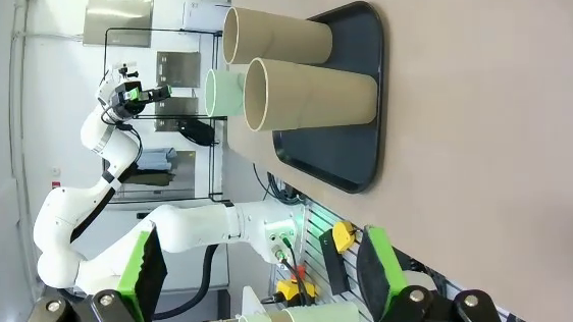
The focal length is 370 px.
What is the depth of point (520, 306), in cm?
24.3
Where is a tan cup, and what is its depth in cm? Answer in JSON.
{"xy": [287, 96], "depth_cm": 39.7}
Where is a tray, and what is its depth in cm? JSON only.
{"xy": [339, 155], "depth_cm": 54.7}
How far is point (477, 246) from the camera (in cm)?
30.2
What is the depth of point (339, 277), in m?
0.776
